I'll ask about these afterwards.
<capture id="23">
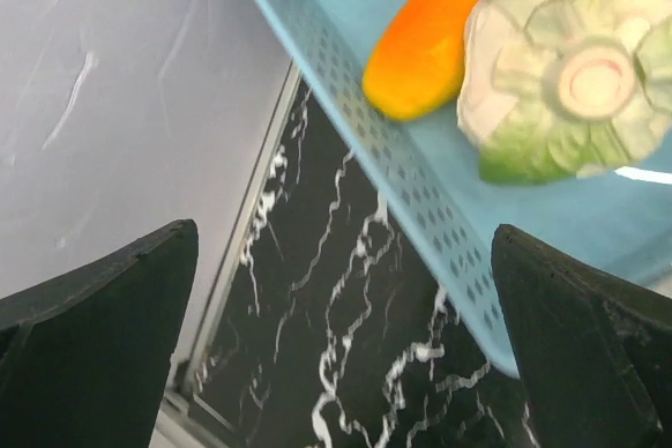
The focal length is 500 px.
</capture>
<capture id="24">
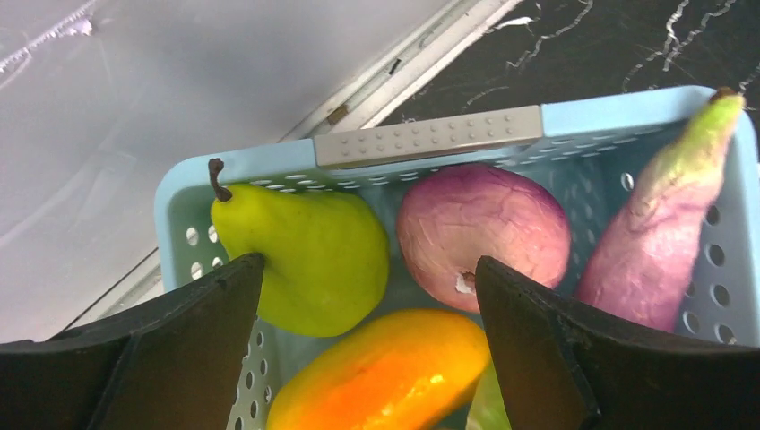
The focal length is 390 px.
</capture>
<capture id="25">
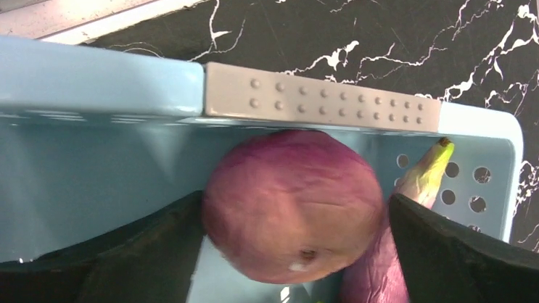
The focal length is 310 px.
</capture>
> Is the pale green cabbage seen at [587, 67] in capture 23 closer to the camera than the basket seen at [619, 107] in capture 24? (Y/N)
N
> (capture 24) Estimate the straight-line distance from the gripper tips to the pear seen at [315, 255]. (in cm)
2.0
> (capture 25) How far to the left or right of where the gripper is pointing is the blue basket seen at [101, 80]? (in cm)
3.4 to the left
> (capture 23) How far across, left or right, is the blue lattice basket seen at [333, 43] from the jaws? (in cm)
0.9 to the left
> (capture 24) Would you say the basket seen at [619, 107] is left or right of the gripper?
right
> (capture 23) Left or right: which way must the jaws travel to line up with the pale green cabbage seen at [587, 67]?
right
